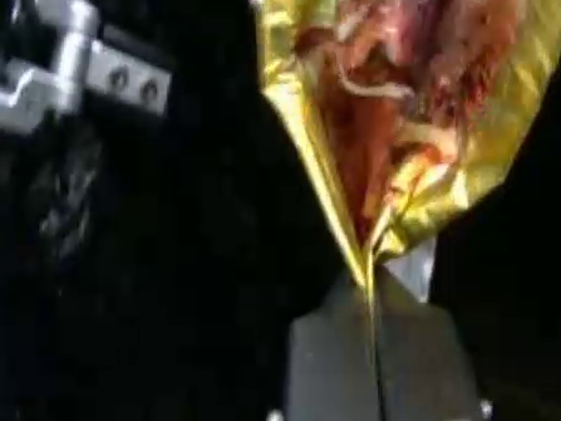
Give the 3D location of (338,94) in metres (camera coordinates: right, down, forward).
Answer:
(0.012, -0.017, 0.123)

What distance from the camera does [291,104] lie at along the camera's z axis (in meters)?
0.119

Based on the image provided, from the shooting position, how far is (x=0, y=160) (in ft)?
0.714

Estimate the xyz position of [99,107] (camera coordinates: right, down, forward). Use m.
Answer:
(-0.065, -0.028, 0.230)

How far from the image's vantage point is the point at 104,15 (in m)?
0.225

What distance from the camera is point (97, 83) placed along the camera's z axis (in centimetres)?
21.7

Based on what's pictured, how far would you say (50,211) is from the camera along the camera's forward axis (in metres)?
0.229

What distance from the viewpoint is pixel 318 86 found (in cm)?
12.2

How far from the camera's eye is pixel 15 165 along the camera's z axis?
0.222 meters

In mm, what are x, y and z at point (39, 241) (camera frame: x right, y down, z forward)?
(-86, 9, 226)

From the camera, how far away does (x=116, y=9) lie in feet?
0.742

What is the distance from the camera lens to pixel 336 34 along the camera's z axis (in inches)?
4.77
